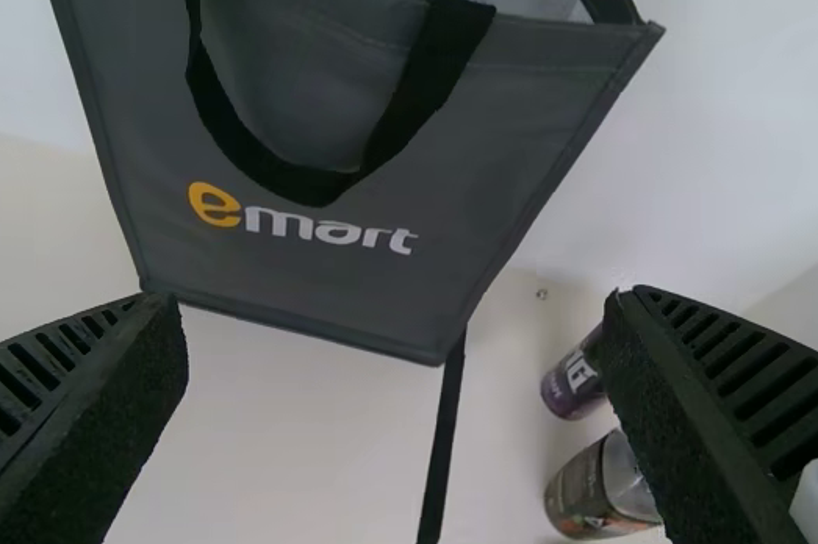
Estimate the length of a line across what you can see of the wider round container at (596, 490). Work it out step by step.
True size ≈ 6.8 cm
Edge pixels: (576, 454), (613, 536)
Size in the image = √((613 − 576)² + (536 − 454)²) = 90 px
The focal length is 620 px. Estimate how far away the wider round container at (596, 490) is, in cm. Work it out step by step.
Depth = focal length × true size / size in the image = 620 × 6.8 / 90 = 46.8 cm
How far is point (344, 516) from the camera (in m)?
0.508
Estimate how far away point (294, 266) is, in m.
0.471
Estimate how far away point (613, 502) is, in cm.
44.9
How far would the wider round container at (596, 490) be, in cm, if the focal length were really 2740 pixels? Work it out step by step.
Depth = focal length × true size / size in the image = 2740 × 6.8 / 90 = 207.0 cm
